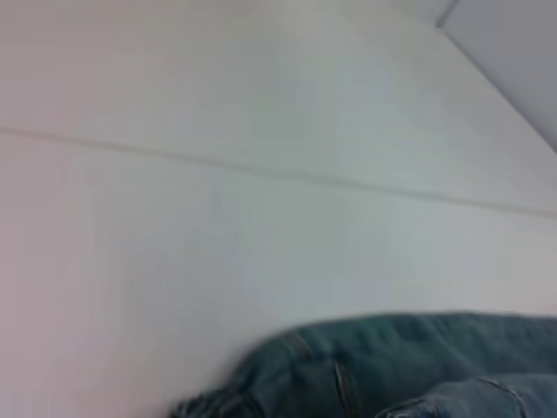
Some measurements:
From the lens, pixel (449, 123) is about 78.6 centimeters away.
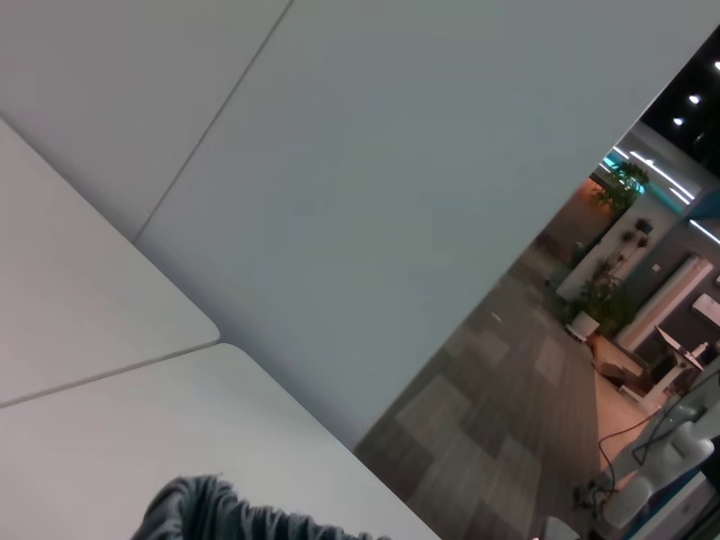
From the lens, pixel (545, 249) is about 626.8 centimeters away.
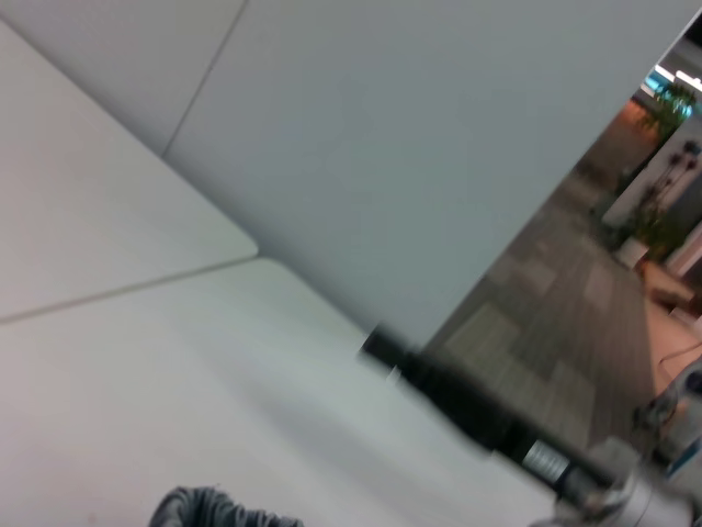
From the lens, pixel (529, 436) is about 39.0 centimeters away.
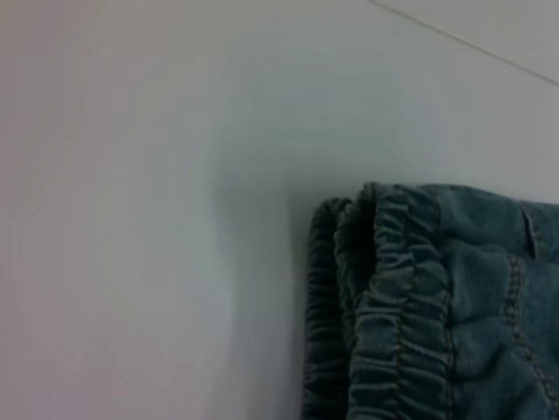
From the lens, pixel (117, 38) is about 24.8 centimeters away.
